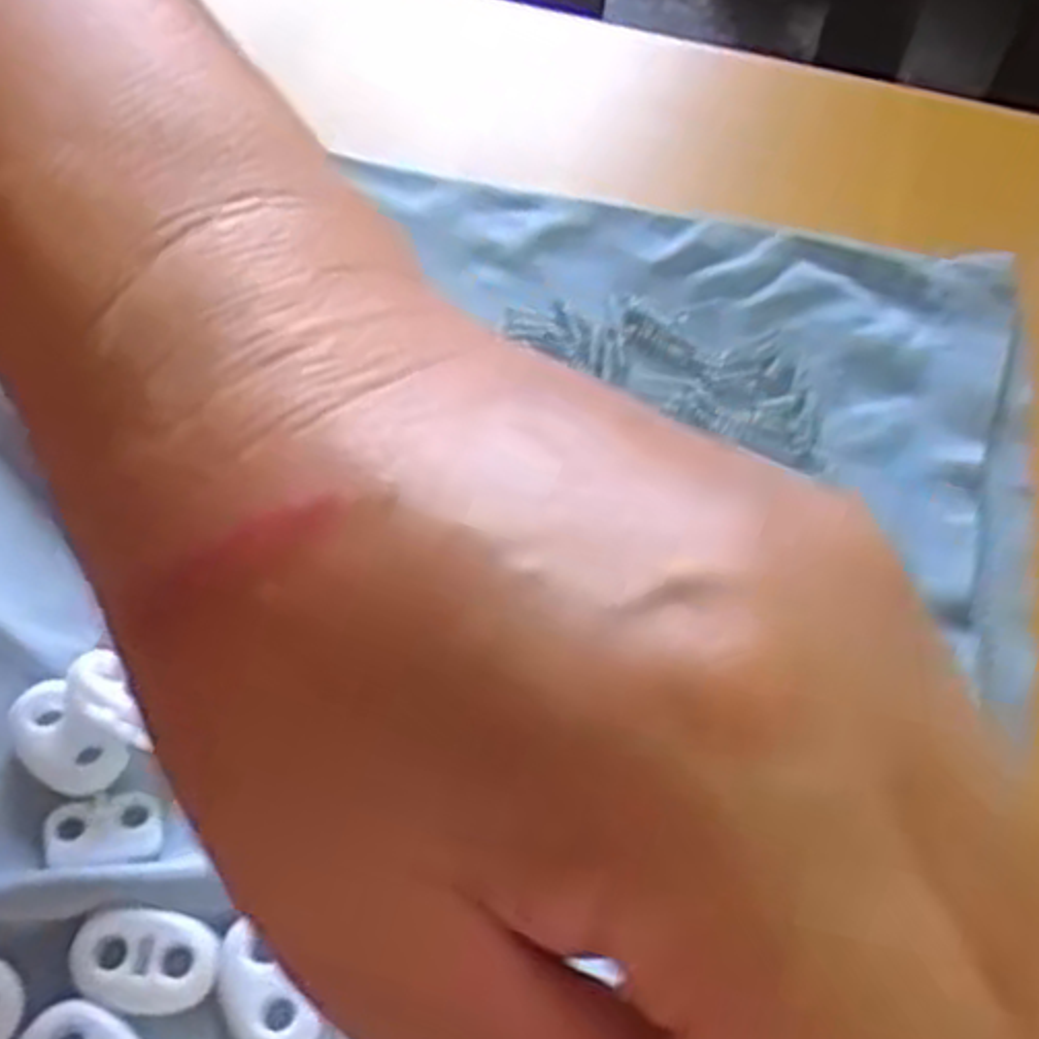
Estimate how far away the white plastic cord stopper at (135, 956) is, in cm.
21.2
